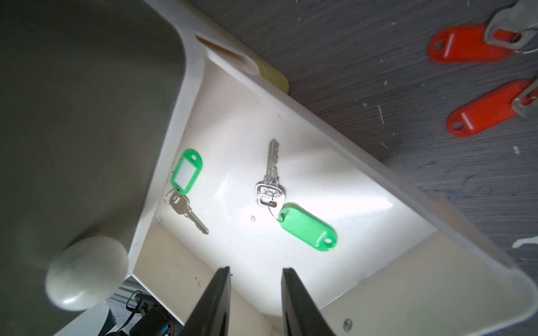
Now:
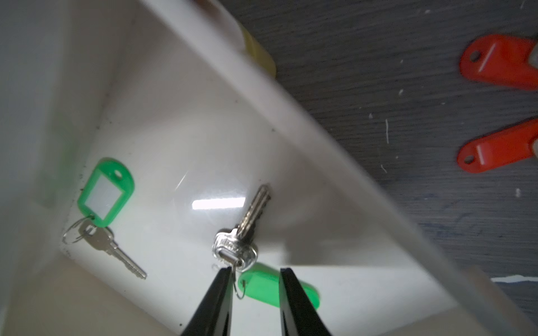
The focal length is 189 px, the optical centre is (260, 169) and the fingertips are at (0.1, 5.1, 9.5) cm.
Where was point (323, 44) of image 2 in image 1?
[320, 60]
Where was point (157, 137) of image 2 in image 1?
[218, 130]
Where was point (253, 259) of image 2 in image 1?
[282, 198]
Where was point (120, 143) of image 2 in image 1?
[195, 138]
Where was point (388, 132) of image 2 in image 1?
[382, 114]
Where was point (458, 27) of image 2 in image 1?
[420, 28]
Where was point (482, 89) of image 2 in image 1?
[454, 68]
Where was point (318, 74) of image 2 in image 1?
[320, 81]
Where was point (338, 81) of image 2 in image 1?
[335, 84]
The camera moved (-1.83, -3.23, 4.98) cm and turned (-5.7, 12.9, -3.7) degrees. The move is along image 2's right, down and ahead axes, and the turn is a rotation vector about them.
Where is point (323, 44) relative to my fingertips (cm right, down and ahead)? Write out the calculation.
Match in image 1: (320, 60)
Lens distortion: small
With the camera's turn undone = (320, 60) rotated by (5.7, -12.9, 3.7) degrees = (285, 43)
Parallax in x = 285 - 323 = -38 px
Pixels from centre = 285 - 260 = 25 px
Depth = (focal length * move right - pixels from centre * move ahead) / parallax = (189 * (-1.83) - 25 * 4.98) / (-38) = (-345.87 - 124.5) / (-38) = -470.37 / (-38) = 12.4 cm
Right of the camera ~ 4.1 cm
Down from the camera ~ -7.7 cm
Offset = (right, down, depth) - fingertips = (4.1, -7.7, 12.4) - (0.1, 5.1, 9.5) = (4.0, -12.8, 2.9) cm
If I closed now, would that point be between the fingertips? no
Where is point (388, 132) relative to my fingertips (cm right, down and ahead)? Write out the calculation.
Match in image 1: (382, 114)
Lens distortion: small
With the camera's turn undone = (382, 114) rotated by (5.7, -12.9, 3.7) degrees = (335, 106)
Parallax in x = 335 - 388 = -53 px
Pixels from centre = 335 - 260 = 75 px
Depth = (focal length * move right - pixels from centre * move ahead) / parallax = (189 * (-1.83) - 75 * 4.98) / (-53) = (-345.87 - 373.5) / (-53) = -719.37 / (-53) = 13.6 cm
Right of the camera ~ 9.3 cm
Down from the camera ~ -2.5 cm
Offset = (right, down, depth) - fingertips = (9.3, -2.5, 13.6) - (0.1, 5.1, 9.5) = (9.2, -7.6, 4.1) cm
If I closed now, would that point be between the fingertips? no
